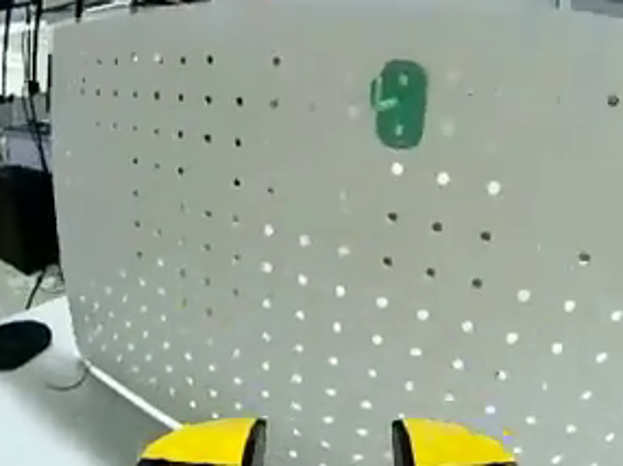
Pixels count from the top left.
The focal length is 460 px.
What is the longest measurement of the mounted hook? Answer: Around 0.046 m.
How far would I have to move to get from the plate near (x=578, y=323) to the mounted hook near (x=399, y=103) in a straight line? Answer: Around 0.146 m.
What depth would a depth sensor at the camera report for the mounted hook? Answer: Around 0.226 m.
